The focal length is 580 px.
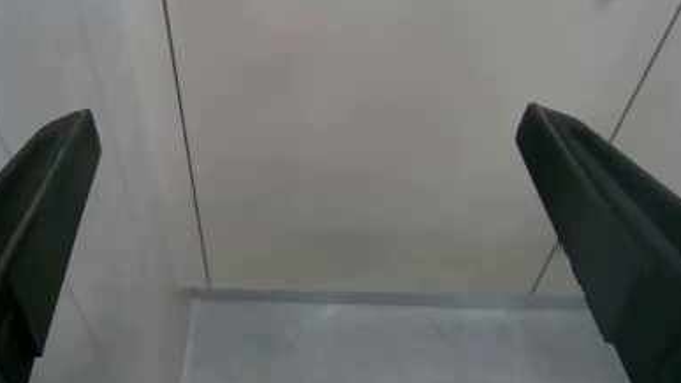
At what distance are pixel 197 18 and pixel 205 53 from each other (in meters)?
0.033

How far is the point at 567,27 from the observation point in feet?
1.529

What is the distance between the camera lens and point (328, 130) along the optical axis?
0.526 meters

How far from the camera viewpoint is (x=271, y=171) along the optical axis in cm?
56.2

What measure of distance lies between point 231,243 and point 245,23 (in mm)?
291

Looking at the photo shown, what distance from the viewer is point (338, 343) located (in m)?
0.786

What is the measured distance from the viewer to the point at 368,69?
47.7 centimetres

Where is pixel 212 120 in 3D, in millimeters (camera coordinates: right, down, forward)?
(-117, -64, 504)

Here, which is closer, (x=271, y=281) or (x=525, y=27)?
(x=525, y=27)

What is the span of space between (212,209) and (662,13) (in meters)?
0.437

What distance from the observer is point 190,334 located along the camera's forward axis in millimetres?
762

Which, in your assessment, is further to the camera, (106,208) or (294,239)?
(294,239)

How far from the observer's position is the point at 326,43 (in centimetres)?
45.3

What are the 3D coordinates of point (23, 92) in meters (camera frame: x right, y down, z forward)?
(-0.152, -0.047, 0.256)

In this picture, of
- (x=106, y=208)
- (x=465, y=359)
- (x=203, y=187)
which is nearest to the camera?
(x=106, y=208)

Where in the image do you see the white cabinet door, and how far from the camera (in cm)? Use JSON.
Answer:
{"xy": [412, 57], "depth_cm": 47.2}

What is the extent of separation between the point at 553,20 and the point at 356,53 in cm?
15.3

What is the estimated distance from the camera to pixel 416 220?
63.8 cm
